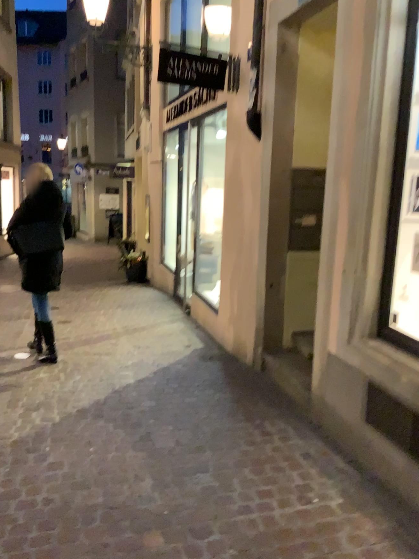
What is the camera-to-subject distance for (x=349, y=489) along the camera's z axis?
8.00 ft

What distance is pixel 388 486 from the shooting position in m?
2.46

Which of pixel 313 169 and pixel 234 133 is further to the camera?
pixel 234 133

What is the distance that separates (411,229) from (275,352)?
1.86 metres

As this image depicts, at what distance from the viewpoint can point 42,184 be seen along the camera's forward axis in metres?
4.29

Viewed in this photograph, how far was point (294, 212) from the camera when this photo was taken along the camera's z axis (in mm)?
4120

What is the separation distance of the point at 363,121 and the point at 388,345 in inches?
46.4

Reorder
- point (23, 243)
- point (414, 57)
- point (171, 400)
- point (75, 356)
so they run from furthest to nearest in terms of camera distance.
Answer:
point (75, 356) → point (23, 243) → point (171, 400) → point (414, 57)

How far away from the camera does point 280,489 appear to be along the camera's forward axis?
2450 mm

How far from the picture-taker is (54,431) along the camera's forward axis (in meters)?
3.06

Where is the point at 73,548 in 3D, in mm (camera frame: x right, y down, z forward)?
(-541, 1075, 2034)

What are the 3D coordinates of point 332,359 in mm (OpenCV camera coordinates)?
(760, 492, 3131)

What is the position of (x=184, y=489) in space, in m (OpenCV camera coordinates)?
(-0.12, 1.01, 2.45)

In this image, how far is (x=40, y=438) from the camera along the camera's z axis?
9.74 feet

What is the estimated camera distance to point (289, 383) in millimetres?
3696

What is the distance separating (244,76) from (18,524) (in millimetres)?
3676

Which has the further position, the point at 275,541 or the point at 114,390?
the point at 114,390

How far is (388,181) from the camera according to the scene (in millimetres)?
2664

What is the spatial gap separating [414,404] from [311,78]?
2576 mm

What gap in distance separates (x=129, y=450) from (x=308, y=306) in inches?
79.0

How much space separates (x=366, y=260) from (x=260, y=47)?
2187 millimetres

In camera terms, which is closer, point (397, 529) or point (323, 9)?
point (397, 529)

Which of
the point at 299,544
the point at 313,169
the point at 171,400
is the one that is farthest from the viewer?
the point at 313,169
